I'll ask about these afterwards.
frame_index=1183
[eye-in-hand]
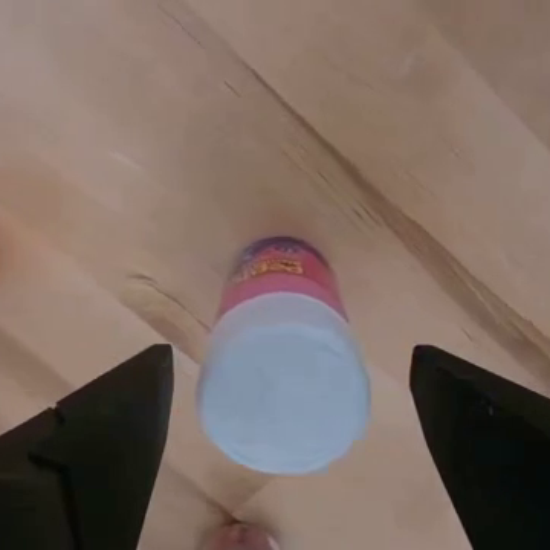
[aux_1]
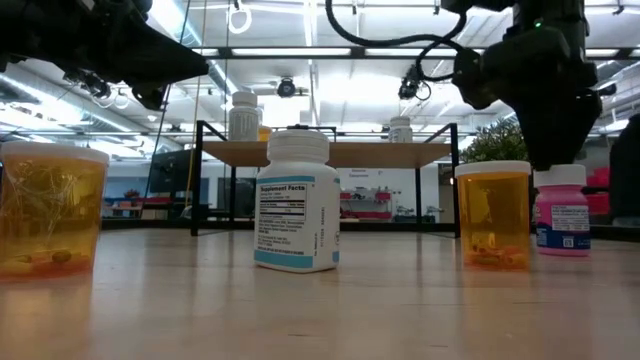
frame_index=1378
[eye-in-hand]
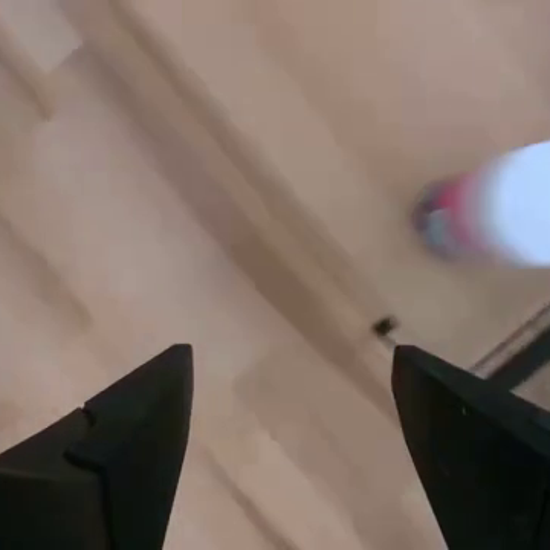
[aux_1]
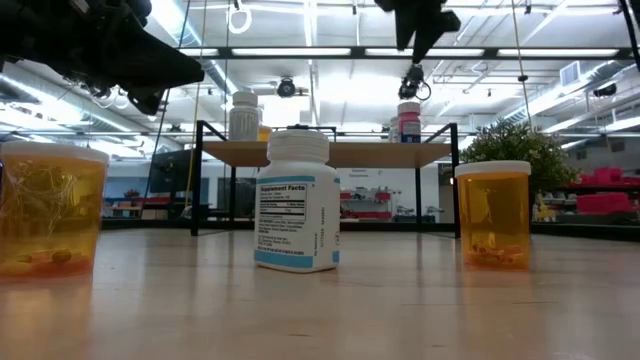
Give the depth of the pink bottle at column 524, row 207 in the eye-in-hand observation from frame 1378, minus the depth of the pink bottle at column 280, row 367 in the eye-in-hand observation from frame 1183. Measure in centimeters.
4.6

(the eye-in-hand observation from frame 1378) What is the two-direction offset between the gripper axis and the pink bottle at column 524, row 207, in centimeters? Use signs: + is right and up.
7.2, 2.3

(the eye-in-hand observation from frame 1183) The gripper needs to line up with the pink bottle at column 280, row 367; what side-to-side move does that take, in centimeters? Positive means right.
-0.4

